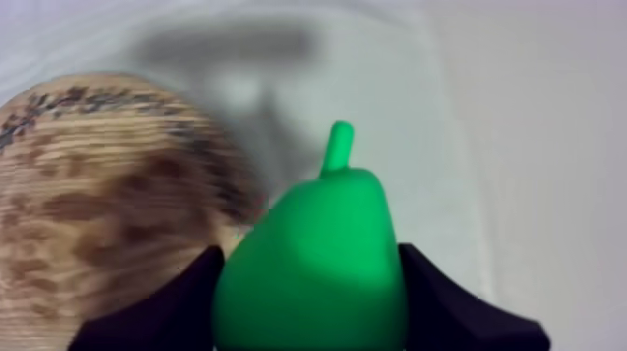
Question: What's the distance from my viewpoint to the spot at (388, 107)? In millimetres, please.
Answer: 336

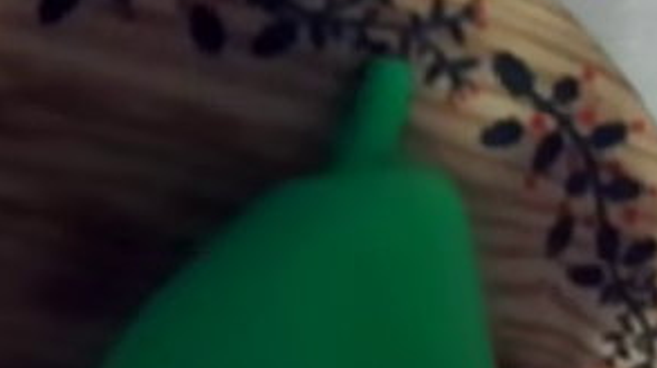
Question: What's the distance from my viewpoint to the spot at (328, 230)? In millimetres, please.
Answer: 112

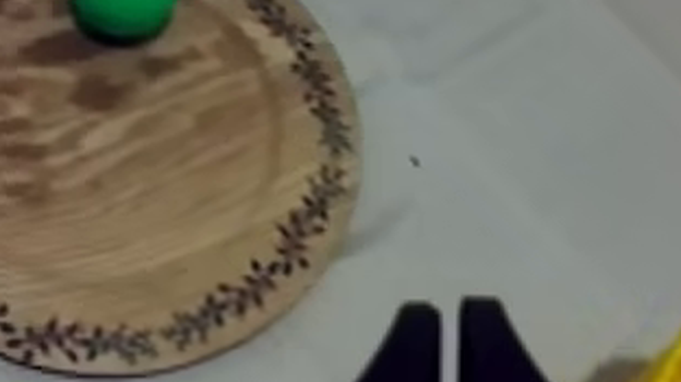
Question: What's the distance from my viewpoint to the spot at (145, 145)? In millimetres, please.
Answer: 474

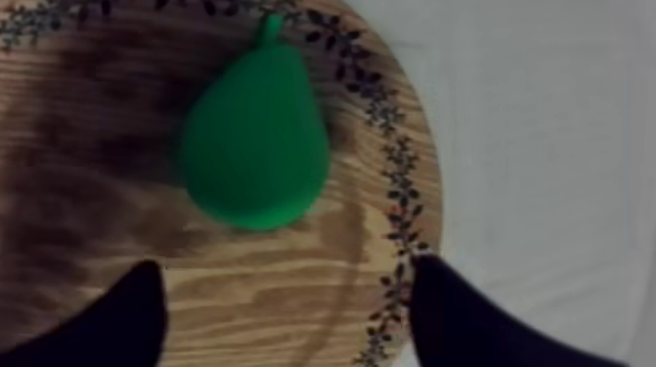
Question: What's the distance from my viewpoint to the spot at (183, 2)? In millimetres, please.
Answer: 216

